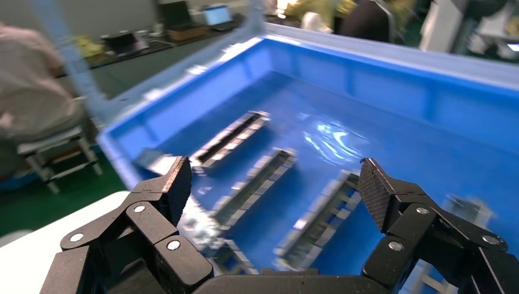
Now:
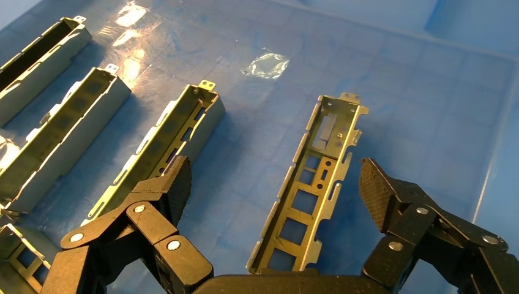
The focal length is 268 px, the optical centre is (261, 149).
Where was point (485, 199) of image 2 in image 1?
out of view
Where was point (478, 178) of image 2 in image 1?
out of view
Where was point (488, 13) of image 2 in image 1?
out of view
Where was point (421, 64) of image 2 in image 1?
out of view
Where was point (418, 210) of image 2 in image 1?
on the gripper
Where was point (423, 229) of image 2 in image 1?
on the gripper
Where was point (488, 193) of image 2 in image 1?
out of view
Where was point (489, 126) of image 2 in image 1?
out of view
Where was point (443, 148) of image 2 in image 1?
out of view
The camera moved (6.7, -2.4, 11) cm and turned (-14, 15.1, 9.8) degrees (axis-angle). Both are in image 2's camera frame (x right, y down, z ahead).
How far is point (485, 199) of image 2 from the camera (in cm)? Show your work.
In image 1: out of view, so can't triangulate
Depth by eye ~ 20.0 cm
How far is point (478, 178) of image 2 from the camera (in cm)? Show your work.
In image 1: out of view, so can't triangulate
Depth by eye ~ 20.9 cm
